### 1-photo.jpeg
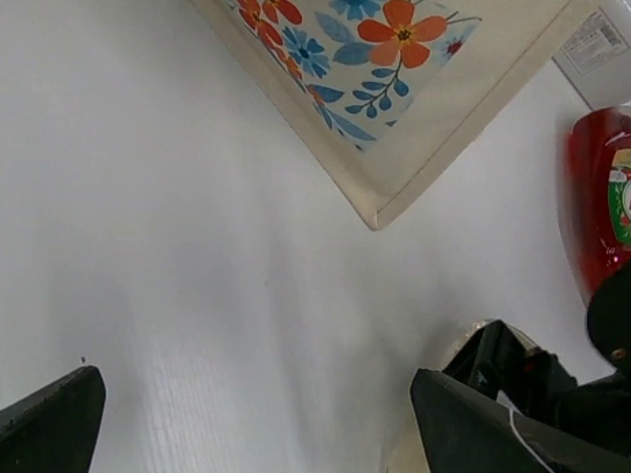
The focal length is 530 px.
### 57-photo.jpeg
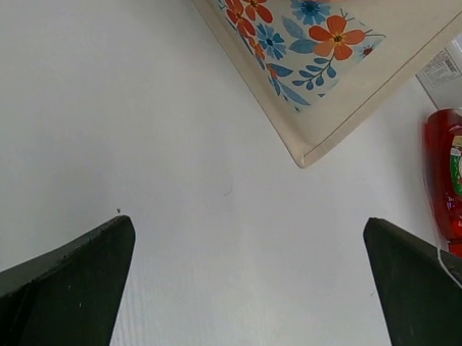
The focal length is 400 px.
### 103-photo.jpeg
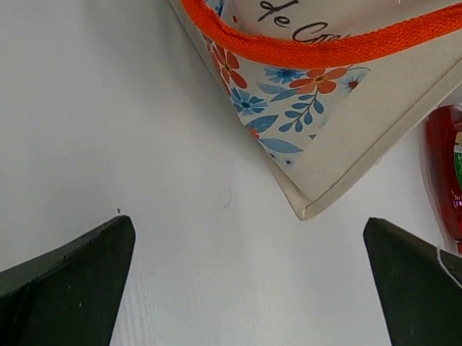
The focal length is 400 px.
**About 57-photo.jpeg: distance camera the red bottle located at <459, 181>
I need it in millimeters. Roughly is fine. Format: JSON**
{"estimate_mm": 511}

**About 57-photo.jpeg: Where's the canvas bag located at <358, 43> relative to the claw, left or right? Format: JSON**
{"estimate": "right"}

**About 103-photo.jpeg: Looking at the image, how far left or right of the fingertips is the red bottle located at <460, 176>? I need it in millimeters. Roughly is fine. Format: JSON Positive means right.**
{"right_mm": 255}

